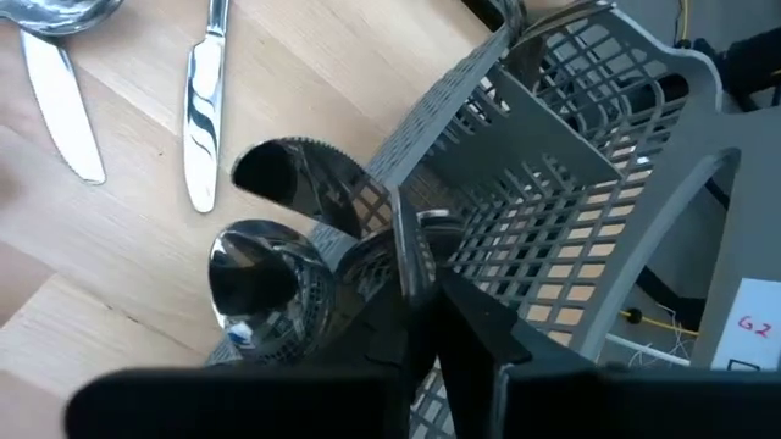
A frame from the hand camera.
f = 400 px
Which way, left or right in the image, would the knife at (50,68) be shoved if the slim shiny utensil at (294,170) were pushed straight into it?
left
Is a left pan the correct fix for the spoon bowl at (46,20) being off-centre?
yes
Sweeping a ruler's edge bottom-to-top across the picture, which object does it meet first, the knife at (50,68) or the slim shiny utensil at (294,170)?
the slim shiny utensil
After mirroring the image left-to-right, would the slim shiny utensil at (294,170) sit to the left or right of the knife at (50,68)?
left
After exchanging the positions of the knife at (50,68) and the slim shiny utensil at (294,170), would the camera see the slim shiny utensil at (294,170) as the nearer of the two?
no
